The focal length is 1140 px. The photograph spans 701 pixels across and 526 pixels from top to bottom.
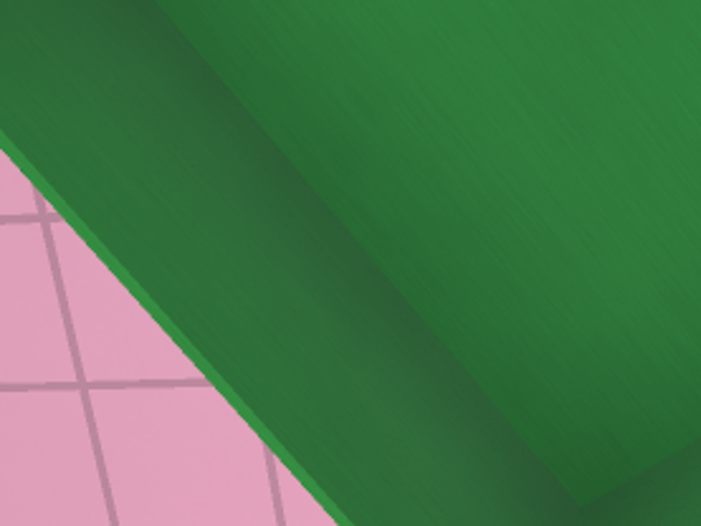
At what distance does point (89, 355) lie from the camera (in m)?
0.26

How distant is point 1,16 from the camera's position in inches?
7.16

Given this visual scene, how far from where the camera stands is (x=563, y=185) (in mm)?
218

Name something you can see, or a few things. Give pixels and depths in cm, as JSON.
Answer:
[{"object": "bin", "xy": [573, 79], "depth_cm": 20.9}]

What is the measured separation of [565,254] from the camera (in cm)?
22.3

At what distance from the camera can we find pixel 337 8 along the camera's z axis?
21.5cm

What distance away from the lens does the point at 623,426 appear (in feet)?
0.77
